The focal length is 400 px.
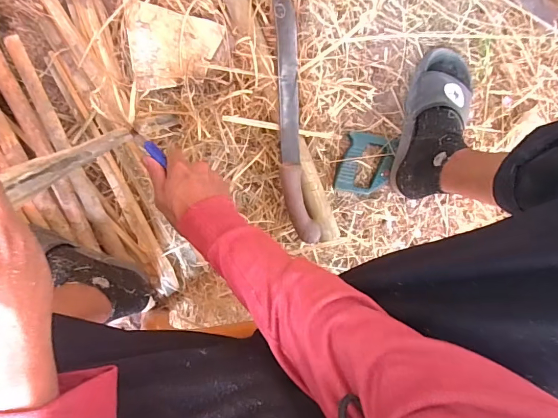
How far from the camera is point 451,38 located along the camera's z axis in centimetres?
65.6

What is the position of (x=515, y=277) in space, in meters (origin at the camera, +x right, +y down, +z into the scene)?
(0.166, 0.047, 0.287)

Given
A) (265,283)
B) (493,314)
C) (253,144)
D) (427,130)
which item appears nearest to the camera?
(493,314)

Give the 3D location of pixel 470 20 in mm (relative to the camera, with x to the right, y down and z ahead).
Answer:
(333, -329, 681)

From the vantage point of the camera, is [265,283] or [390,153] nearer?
[265,283]

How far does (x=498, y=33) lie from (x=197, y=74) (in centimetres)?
51.9

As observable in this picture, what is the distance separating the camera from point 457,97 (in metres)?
0.619

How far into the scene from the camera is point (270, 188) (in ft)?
2.200

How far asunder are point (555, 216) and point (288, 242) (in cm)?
43.6

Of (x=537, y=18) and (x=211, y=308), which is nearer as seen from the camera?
(x=211, y=308)

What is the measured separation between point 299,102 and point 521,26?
0.414 metres

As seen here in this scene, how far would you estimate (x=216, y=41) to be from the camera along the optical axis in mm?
628

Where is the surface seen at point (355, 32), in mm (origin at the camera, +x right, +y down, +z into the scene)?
(126, -291, 640)

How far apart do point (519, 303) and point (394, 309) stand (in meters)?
0.096

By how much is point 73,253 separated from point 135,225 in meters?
0.092

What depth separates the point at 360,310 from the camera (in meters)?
0.328

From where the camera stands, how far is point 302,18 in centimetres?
65.4

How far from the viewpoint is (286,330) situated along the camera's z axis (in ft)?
1.121

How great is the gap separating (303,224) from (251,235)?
0.234 metres

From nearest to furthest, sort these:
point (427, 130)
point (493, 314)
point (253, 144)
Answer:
point (493, 314) < point (427, 130) < point (253, 144)

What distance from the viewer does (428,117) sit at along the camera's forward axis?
0.613 meters

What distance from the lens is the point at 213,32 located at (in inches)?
24.62
